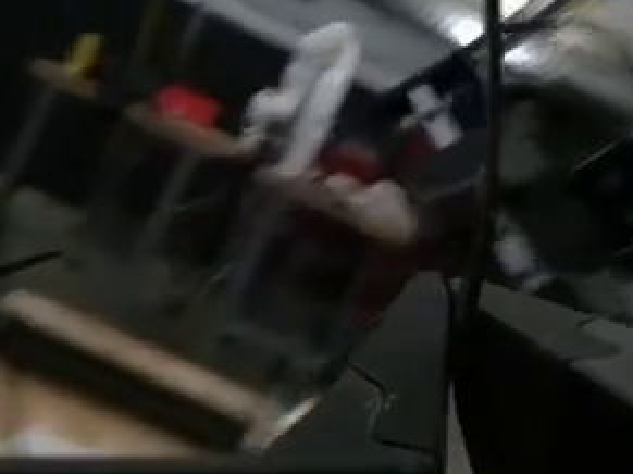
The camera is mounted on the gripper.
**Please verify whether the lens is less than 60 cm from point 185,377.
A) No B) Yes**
A

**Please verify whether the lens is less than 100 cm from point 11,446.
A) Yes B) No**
A

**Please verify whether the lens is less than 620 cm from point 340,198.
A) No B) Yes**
B

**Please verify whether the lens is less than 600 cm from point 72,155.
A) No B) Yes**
B

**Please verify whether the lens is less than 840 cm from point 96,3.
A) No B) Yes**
B

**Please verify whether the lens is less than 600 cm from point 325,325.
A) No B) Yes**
B

